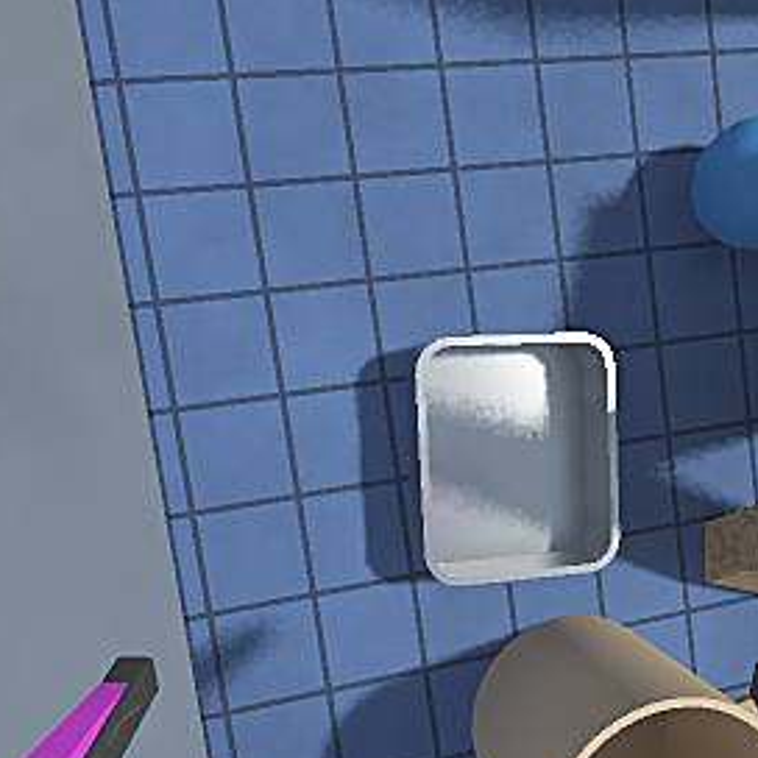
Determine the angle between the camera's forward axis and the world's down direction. 7 deg.
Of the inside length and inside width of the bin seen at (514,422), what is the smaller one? 0.060 metres.
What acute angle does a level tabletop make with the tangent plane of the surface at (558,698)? 90 deg.
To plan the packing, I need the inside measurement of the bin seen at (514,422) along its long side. 0.073 metres.
